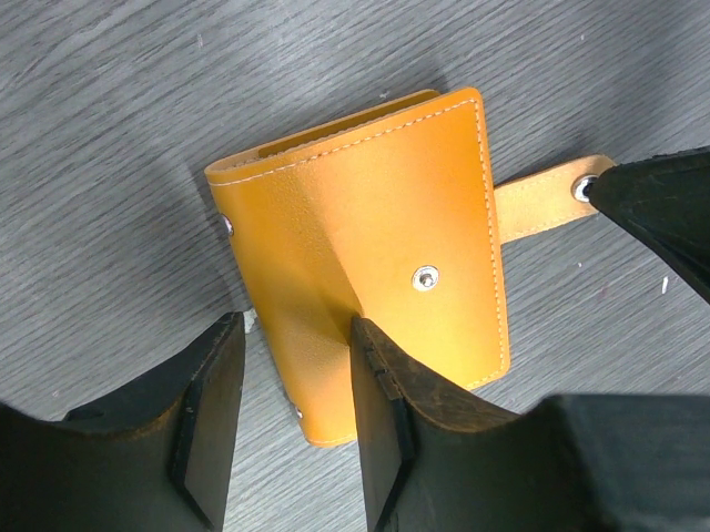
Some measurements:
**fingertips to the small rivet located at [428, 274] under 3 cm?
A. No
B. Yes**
A.

